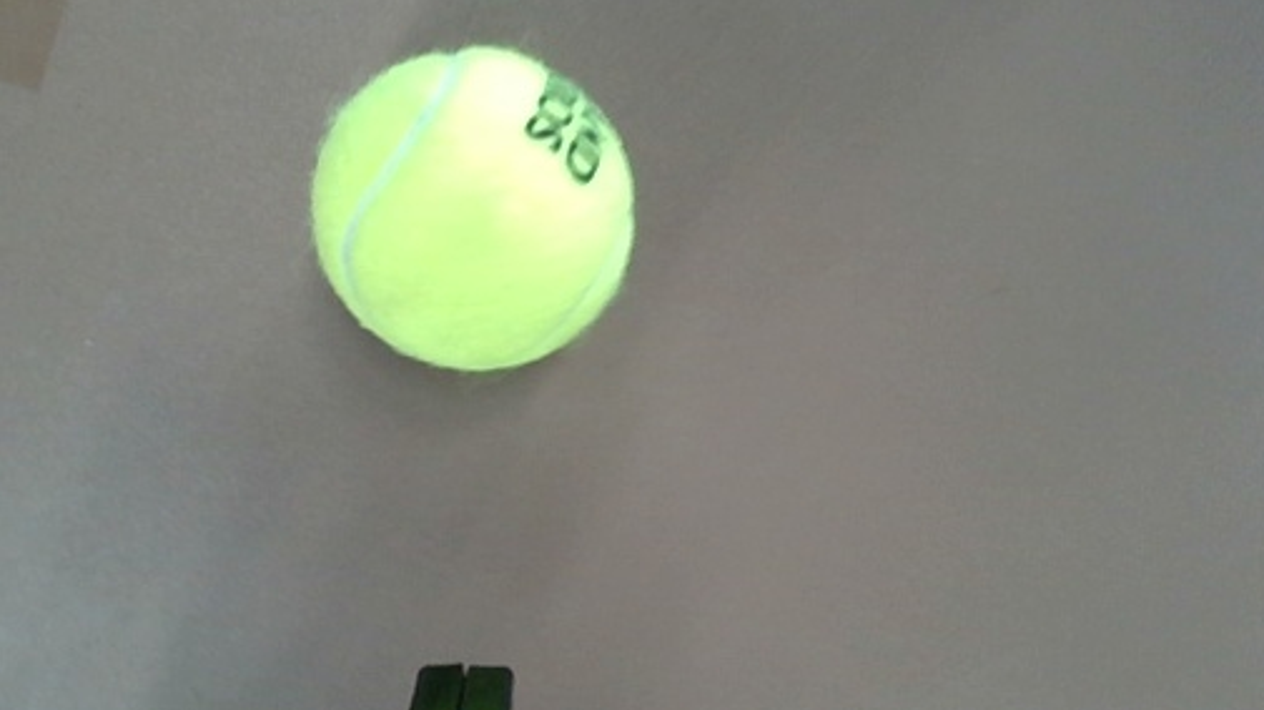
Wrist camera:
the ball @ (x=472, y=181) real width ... 6.5 cm.
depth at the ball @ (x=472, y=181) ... 18.4 cm.
